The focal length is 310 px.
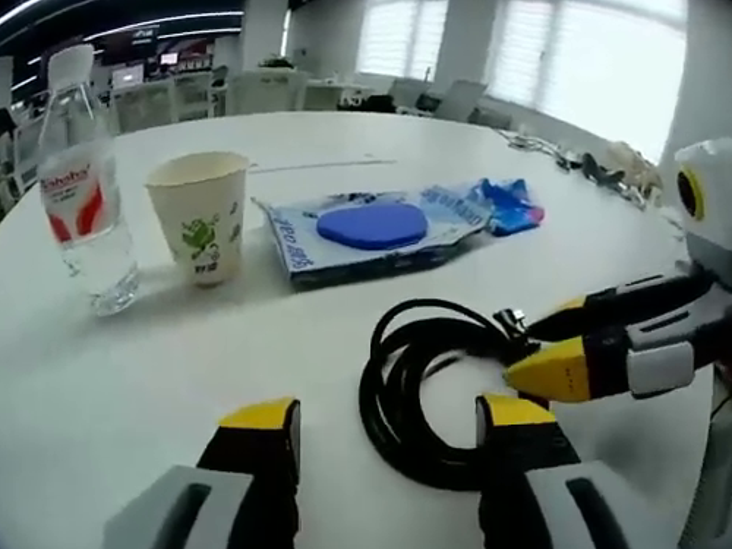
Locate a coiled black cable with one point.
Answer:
(425, 371)

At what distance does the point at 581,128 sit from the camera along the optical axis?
1.713m

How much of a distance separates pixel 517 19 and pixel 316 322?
302.4 cm

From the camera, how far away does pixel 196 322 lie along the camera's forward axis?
0.581 feet

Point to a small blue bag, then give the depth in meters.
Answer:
(508, 202), 0.387 meters

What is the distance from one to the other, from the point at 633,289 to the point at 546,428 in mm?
120

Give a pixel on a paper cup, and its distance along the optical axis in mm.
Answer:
(198,214), 168 mm

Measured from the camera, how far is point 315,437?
5.21 inches

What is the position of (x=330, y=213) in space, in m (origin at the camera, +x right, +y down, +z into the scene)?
(-0.035, -0.059, 0.295)

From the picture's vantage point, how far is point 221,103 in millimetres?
2467

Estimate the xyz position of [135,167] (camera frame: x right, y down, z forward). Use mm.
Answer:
(-401, -181, 402)

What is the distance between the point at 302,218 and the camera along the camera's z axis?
27.9 cm

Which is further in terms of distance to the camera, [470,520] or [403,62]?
[403,62]

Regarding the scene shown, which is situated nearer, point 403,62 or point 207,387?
point 207,387

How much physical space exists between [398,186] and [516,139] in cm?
98.5

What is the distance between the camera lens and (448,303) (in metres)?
0.191

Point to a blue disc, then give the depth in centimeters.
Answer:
[369, 224], 28.0 centimeters

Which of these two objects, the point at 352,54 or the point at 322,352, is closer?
the point at 322,352

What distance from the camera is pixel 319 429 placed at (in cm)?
13.6

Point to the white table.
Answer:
(98, 394)

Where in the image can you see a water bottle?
[76,195]

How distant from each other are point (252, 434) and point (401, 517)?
0.077 metres

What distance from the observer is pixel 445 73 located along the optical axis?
8.701 ft
